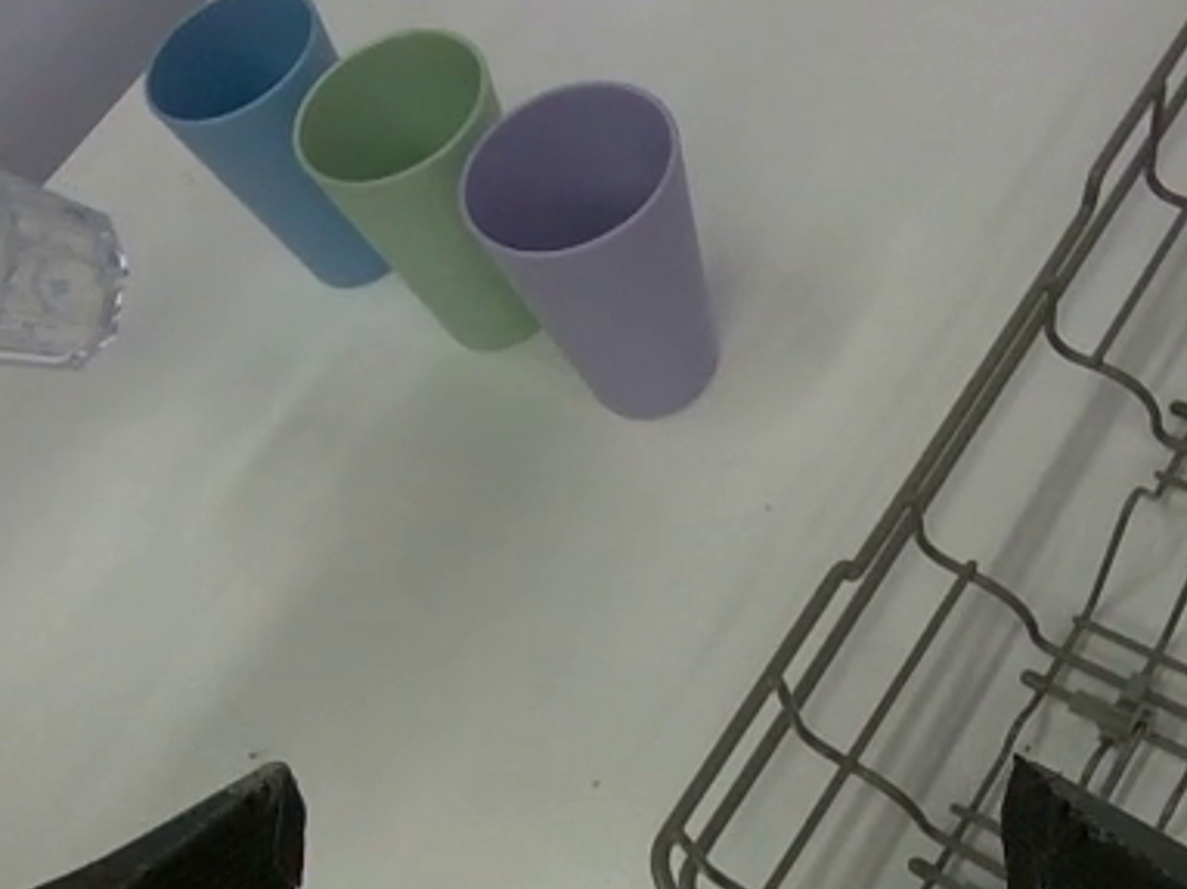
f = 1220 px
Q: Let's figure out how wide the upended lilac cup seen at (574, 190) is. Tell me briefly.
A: Approximately 2.9 inches.
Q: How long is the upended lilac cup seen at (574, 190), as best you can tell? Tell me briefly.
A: Roughly 5.3 inches at its longest.
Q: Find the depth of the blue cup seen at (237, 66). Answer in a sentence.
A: Its depth is about 22.9 inches.
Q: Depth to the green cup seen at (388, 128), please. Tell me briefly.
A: About 21.3 inches from the camera.
